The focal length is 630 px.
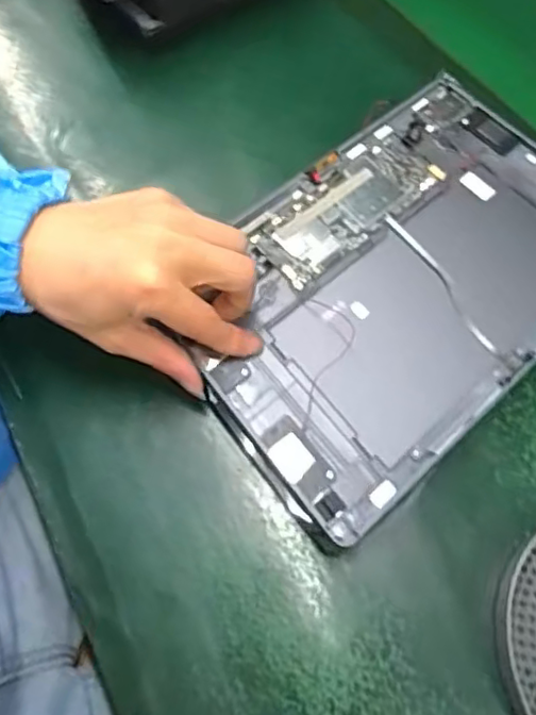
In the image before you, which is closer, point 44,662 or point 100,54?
point 100,54

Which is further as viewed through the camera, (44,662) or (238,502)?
(44,662)

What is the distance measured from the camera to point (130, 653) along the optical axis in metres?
0.33

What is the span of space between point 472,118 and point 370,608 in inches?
11.43

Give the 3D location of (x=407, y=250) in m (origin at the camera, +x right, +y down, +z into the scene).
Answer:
(0.083, -0.065, 0.367)

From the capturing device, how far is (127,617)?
1.078 ft

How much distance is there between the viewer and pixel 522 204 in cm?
37.9

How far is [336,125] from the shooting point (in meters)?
0.43

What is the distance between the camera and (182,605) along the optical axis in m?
0.33

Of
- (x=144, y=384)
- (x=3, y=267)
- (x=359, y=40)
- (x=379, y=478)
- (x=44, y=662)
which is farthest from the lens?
(x=44, y=662)

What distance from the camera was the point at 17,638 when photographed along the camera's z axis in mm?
491

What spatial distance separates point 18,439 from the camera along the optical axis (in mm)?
358

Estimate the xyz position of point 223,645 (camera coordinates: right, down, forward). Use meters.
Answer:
(-0.020, 0.120, 0.326)

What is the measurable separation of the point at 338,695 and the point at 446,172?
0.902 feet

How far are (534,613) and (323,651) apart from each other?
9.7cm

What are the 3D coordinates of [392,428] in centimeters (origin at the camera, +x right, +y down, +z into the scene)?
(6.3, 3.0, 33.5)

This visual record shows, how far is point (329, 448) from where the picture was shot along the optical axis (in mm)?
331

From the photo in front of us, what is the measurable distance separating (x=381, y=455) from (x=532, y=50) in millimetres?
348

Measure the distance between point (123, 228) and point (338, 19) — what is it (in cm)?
29.3

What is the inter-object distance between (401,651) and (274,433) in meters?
0.11

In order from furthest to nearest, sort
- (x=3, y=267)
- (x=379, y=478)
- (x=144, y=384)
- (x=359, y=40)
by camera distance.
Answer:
(x=359, y=40)
(x=144, y=384)
(x=379, y=478)
(x=3, y=267)

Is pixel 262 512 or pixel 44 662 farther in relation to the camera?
pixel 44 662

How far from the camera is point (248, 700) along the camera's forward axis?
320 millimetres
